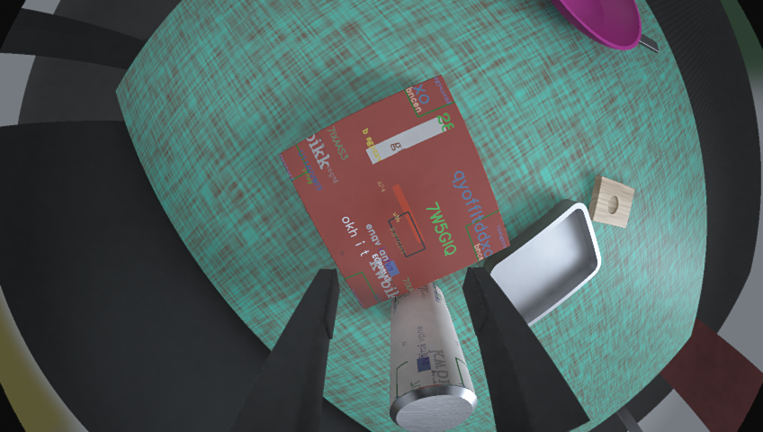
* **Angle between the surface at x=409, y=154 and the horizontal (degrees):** 0°
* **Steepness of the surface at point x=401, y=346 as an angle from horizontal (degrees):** 90°
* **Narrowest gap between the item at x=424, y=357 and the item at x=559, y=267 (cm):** 4.5cm
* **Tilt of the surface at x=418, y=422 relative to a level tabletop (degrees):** 0°
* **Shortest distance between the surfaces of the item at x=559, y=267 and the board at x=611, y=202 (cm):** 0.9cm
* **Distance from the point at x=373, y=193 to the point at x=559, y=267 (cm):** 21.3cm
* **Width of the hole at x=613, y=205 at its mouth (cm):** 2.1cm
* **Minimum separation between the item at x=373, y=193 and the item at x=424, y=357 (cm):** 0.7cm
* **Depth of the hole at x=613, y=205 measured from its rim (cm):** 0.4cm
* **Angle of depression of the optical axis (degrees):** 76°
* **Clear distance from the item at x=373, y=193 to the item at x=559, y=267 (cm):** 1.7cm
